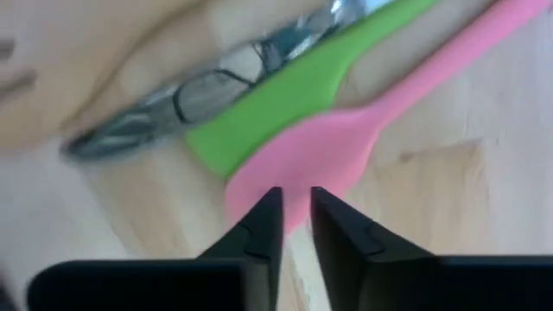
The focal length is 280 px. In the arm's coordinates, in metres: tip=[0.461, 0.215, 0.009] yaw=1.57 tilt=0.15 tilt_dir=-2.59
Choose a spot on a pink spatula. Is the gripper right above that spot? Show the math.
Pink spatula: pixel (312, 155)
Where the gripper would land: (303, 197)
Error right in the image ≈ 0.003 m
Error up in the image ≈ 0.017 m
Image right, in the arm's axes = (cos(yaw), sin(yaw)) = (cos(1.57), sin(1.57)) = (0.001, 1.000)
Image up, in the arm's axes = (-sin(yaw), cos(yaw)) = (-1.000, 0.001)
Move = error right × image right + error up × image up = 0.003 × (0.001, 1.000) + 0.017 × (-1.000, 0.001) = (-0.017, 0.003) m
Goal = tip + move = (0.461, 0.215) + (-0.017, 0.003) = (0.444, 0.218) m
Length of the move = √((-0.017)² + 0.003²) = 0.017 m
Lined up (within 0.02 m)? 0.017 < 0.02, so yes
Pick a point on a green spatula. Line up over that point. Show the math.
Green spatula: pixel (285, 95)
Where the gripper would land: (303, 197)
Error right in the image ≈ -0.007 m
Error up in the image ≈ 0.040 m
Image right, in the arm's axes = (cos(yaw), sin(yaw)) = (cos(1.57), sin(1.57)) = (0.001, 1.000)
Image up, in the arm's axes = (-sin(yaw), cos(yaw)) = (-1.000, 0.001)
Move = error right × image right + error up × image up = -0.007 × (0.001, 1.000) + 0.040 × (-1.000, 0.001) = (-0.040, -0.007) m
Goal = tip + move = (0.461, 0.215) + (-0.040, -0.007) = (0.421, 0.208) m
Length of the move = √((-0.040)² + (-0.007)²) = 0.041 m
Lined up to begin with (within 0.02 m)? 0.041 ≥ 0.02, so no
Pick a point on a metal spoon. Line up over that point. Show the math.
Metal spoon: pixel (199, 95)
Where the gripper would land: (303, 197)
Error right in the image ≈ -0.041 m
Error up in the image ≈ 0.040 m
Image right, in the arm's axes = (cos(yaw), sin(yaw)) = (cos(1.57), sin(1.57)) = (0.001, 1.000)
Image up, in the arm's axes = (-sin(yaw), cos(yaw)) = (-1.000, 0.001)
Move = error right × image right + error up × image up = -0.041 × (0.001, 1.000) + 0.040 × (-1.000, 0.001) = (-0.040, -0.041) m
Goal = tip + move = (0.461, 0.215) + (-0.040, -0.041) = (0.421, 0.174) m
Length of the move = √((-0.040)² + (-0.041)²) = 0.057 m
Lined up to begin with (within 0.02 m)? 0.057 ≥ 0.02, so no
